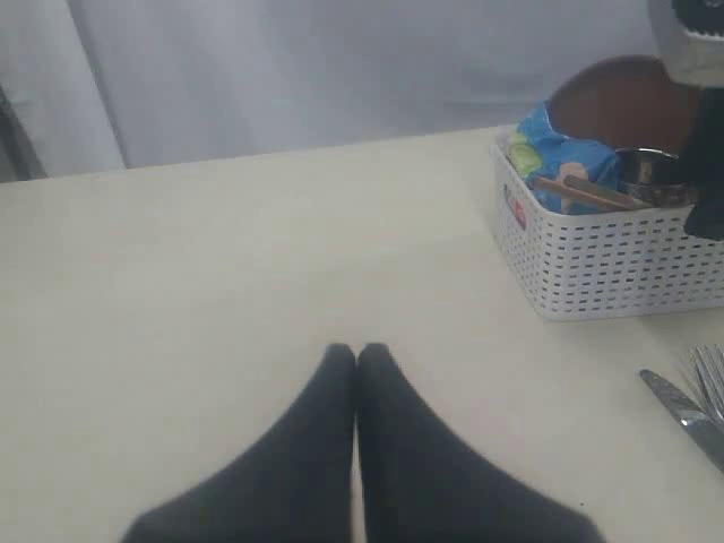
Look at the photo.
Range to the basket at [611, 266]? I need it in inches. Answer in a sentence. The camera sees the basket at [611, 266] at a depth of 14.5 in.
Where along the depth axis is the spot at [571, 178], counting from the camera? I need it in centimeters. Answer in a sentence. The distance from the camera to the spot at [571, 178] is 37.2 cm.
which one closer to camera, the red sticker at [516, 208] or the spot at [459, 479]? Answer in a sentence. Of the red sticker at [516, 208] and the spot at [459, 479], nearest the camera position is the spot at [459, 479].
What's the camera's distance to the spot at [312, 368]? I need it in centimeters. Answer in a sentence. The distance between the lens and the spot at [312, 368] is 37.3 cm.
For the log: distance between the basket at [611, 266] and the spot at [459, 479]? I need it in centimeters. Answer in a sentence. The segment joining the basket at [611, 266] and the spot at [459, 479] has a length of 34.0 cm.
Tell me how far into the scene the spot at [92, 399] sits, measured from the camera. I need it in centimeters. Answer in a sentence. From the lens, the spot at [92, 399] is about 37.5 cm away.
